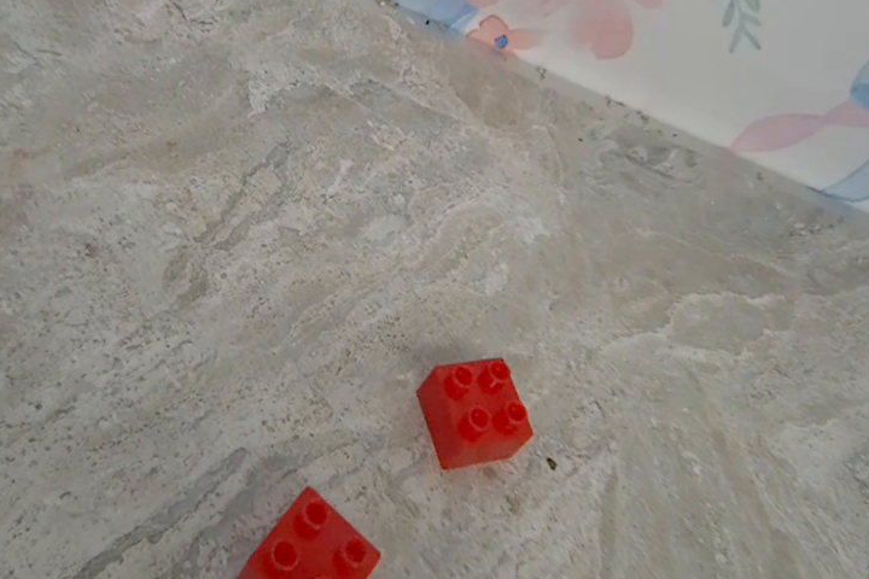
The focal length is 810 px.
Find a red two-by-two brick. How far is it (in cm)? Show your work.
Location: (479, 428)
Opposite edges: (428, 426), (519, 398)
Size in the image = √((519 - 428)² + (426 - 398)²) = 95 px
Real size ≈ 3.5 cm
Distance = focal length · real size / size in the image = 810 · 3.5 / 95 = 29.8 cm
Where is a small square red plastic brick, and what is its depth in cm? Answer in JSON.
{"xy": [310, 563], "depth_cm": 24.9}
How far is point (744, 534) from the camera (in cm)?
32.8
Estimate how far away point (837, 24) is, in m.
0.447
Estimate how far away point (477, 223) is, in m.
0.386
